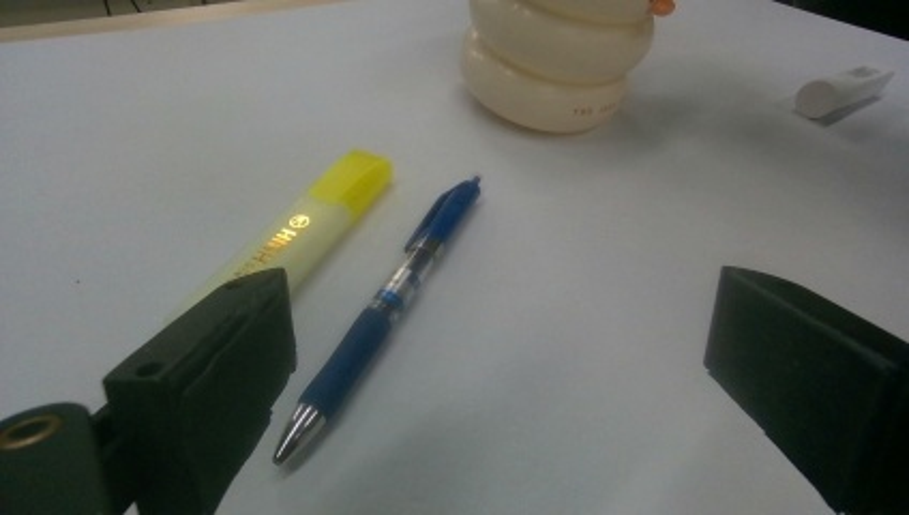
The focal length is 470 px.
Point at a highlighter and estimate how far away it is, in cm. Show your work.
Pixel: (294, 241)
Opposite edges: (270, 225), (311, 269)
Size in pixels = √((311 - 270)² + (269 - 225)²) = 60 px
Physical size ≈ 2.4 cm
Depth = focal length × physical size / size in pixels = 470 × 2.4 / 60 = 18.8 cm
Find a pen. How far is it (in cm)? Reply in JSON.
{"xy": [322, 395], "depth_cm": 13.9}
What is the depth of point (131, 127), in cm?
24.2
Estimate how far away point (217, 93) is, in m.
0.274
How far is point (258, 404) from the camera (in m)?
0.076
